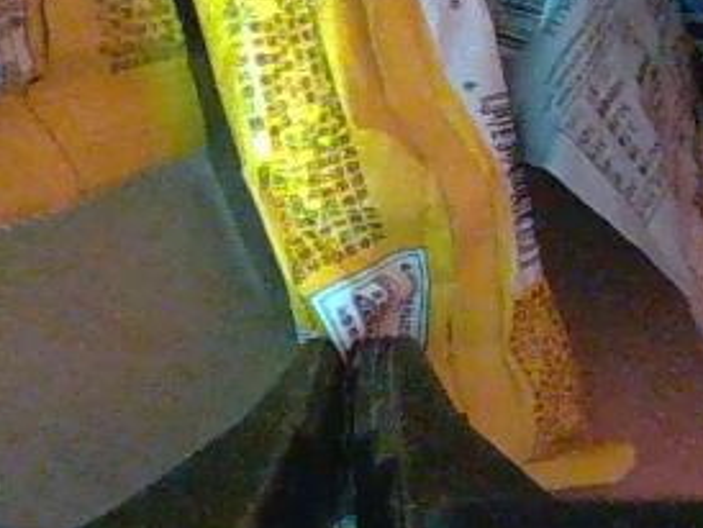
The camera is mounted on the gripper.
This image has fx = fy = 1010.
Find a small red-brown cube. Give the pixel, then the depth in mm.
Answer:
small red-brown cube not visible
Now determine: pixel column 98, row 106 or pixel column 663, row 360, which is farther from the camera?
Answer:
pixel column 663, row 360
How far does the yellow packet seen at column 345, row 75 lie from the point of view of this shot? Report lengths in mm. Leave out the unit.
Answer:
132
